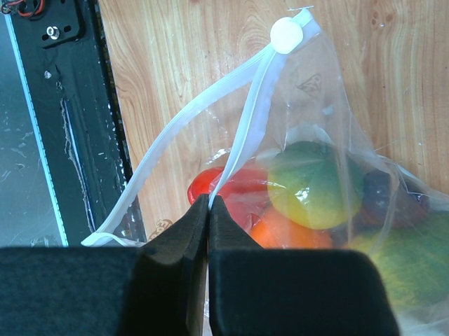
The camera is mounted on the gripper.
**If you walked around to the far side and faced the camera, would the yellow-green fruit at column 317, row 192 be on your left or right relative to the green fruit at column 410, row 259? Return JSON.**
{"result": "right"}

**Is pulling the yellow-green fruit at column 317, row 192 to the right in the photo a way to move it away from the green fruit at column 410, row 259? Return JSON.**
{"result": "no"}

